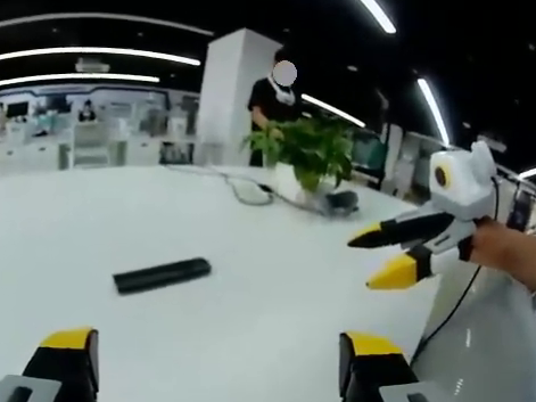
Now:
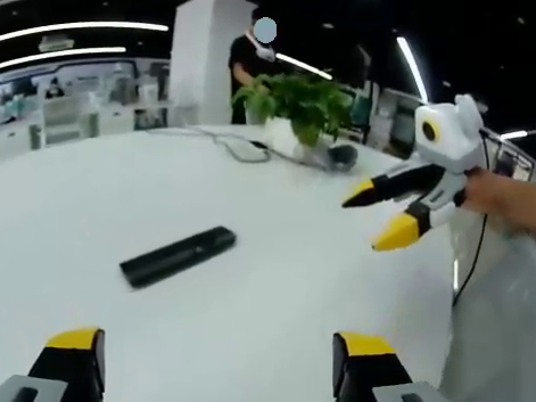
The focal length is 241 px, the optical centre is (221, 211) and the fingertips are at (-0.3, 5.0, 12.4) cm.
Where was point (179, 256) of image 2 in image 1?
[165, 275]
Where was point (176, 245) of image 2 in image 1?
[164, 267]
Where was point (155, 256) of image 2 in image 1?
[145, 272]
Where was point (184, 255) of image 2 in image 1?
[170, 275]
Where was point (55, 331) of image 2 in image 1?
[50, 332]
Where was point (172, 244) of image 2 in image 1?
[161, 265]
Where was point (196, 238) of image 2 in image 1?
[181, 264]
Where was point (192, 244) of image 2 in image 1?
[177, 267]
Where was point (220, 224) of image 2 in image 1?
[201, 256]
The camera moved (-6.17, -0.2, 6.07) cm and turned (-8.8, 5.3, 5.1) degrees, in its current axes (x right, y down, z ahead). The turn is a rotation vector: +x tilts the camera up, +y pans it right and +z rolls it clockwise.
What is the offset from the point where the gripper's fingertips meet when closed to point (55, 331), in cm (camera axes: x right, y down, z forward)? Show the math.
In image 1: (50, 332)
Lens distortion: too large to triangulate
Estimated depth ≈ 16.3 cm
Right of the camera ≈ -15.4 cm
Down from the camera ≈ 11.1 cm
Offset = (right, down, depth) - fingertips = (-15.4, 11.1, 16.3) - (-0.3, 5.0, 12.4) = (-15.1, 6.1, 3.9) cm
Would closing now pinch that exact spot? no
